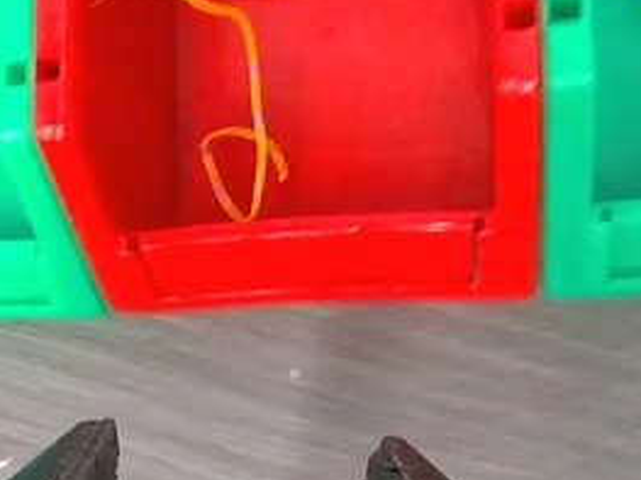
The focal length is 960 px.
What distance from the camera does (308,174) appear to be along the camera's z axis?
0.297m

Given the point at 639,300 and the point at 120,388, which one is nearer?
the point at 639,300

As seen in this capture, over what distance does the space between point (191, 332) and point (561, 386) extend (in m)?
0.113

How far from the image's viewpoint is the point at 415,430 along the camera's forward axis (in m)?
0.280

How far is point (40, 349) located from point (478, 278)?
0.147 m

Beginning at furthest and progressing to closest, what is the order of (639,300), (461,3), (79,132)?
(461,3) → (639,300) → (79,132)

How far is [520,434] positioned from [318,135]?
0.108 metres

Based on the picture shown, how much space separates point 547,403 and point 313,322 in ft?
0.238

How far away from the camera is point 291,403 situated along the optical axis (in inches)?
11.36

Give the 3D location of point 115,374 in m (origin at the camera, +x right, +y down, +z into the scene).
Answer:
(-0.066, 0.043, 0.301)

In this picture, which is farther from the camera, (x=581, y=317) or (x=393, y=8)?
(x=393, y=8)

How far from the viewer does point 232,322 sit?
0.296m

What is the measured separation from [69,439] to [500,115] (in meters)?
0.126

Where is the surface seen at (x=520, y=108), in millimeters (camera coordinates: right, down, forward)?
(43, -28, 216)

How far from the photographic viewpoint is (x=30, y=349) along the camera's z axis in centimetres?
30.8

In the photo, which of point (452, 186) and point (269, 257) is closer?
point (269, 257)

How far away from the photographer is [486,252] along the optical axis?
0.795ft

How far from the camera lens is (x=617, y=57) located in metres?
0.287

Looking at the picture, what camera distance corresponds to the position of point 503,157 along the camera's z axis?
0.736 feet

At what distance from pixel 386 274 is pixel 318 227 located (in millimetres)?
22

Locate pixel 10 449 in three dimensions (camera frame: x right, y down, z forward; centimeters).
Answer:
(-10.2, 6.9, 30.3)

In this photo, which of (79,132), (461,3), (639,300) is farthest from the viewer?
(461,3)

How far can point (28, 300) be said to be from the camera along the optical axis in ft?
0.902
